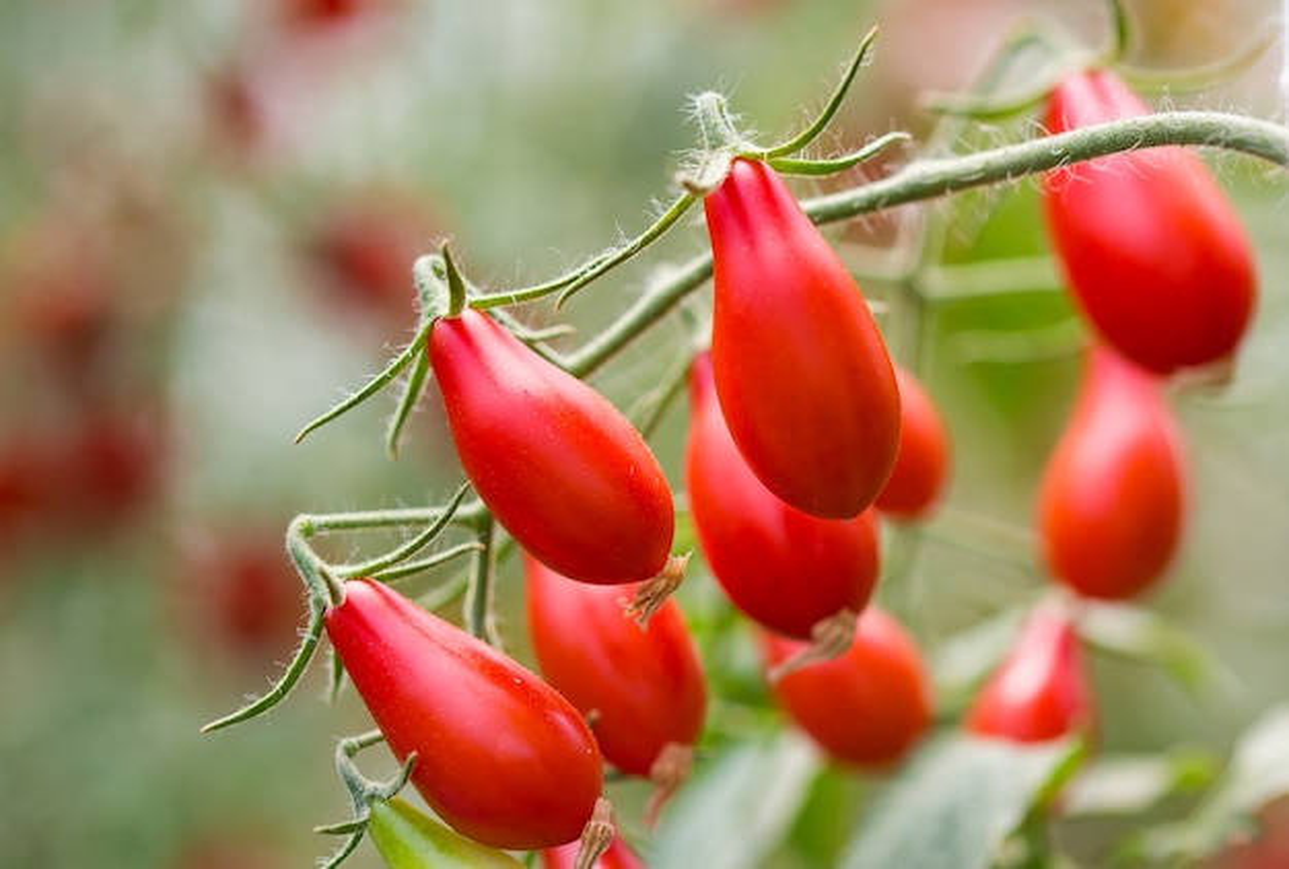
Question: How far does the point at (709, 509) lie from the point of view of this shot? Roughly is fine.
Answer: roughly 0.39m

Question: In this picture, how far from the camera is the red tomato at pixel (795, 351)? Roughly is fine.
Answer: roughly 0.35m

Question: From where this photo was taken, how far away is the tomato calyx at pixel (779, 153)? Roughly is fine.
Answer: roughly 0.36m

Question: Report the depth value at the point at (729, 680). Roughly is fine.
Answer: roughly 0.54m

Question: From where this photo was taken, how far away is the point at (1205, 289)? Roughly is fine.
Answer: roughly 0.42m

Question: So how far away from us is the point at (859, 371) in this picture? Roughly is fine.
Answer: roughly 0.36m

